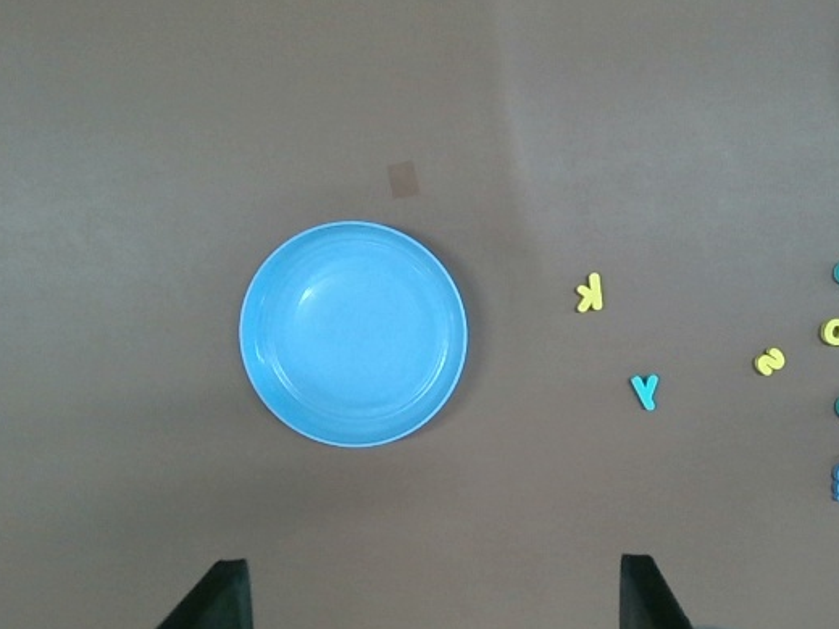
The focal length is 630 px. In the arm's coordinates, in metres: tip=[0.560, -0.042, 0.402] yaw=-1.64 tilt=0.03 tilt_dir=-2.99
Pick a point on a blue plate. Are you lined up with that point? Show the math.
Blue plate: pixel (352, 318)
Where the gripper would land: (464, 354)
Offset right in the picture ≈ -0.099 m
Offset up in the picture ≈ 0.032 m
Picture right, in the arm's axes = (cos(yaw), sin(yaw)) = (cos(-1.64), sin(-1.64)) = (-0.069, -0.998)
Picture up, in the arm's axes = (-sin(yaw), cos(yaw)) = (0.998, -0.069)
Move = offset right × picture right + offset up × picture up = -0.099 × (-0.069, -0.998) + 0.032 × (0.998, -0.069) = (0.039, 0.097) m
Goal = tip + move = (0.560, -0.042) + (0.039, 0.097) = (0.599, 0.055) m
Length of the move = √(0.039² + 0.097²) = 0.105 m
Lined up (within 0.02 m)? 0.105 ≥ 0.02, so no
